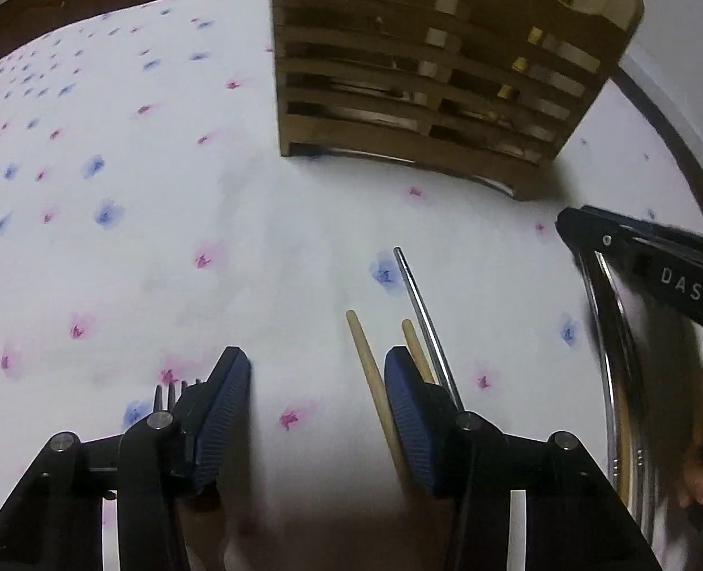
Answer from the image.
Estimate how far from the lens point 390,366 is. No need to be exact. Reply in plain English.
Estimated at 5 inches.
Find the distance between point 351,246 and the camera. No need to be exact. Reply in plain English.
6 inches, roughly.
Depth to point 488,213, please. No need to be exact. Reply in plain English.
7 inches from the camera.
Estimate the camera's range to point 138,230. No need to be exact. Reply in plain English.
Roughly 5 inches.
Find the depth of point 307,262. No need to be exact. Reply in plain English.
6 inches, roughly.
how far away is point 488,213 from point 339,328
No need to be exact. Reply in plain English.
That's roughly 4 inches.
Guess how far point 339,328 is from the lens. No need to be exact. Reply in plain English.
Roughly 5 inches from the viewpoint.
